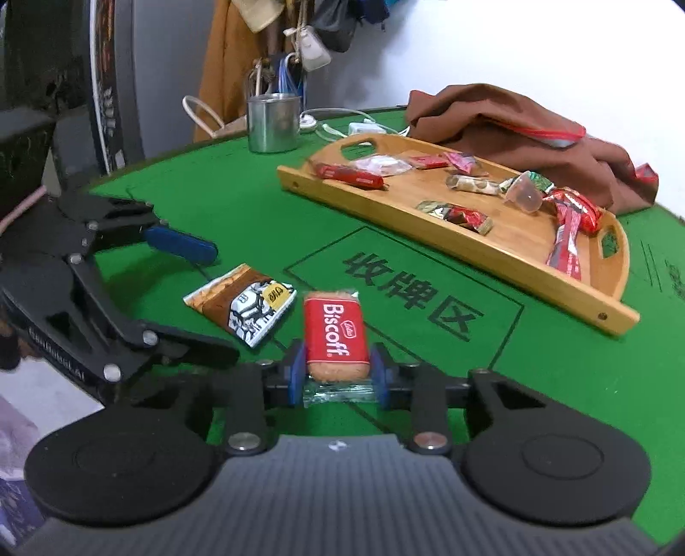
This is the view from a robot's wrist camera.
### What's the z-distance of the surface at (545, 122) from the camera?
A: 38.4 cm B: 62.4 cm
A

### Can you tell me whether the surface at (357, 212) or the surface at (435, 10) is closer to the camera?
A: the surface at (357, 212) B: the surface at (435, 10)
A

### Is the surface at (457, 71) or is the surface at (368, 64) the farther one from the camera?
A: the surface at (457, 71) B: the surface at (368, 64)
B

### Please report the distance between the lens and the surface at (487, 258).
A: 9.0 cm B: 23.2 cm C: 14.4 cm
B

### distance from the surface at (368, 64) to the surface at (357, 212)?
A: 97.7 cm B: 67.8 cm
A

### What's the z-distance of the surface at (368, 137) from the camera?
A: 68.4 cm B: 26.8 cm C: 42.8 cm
C

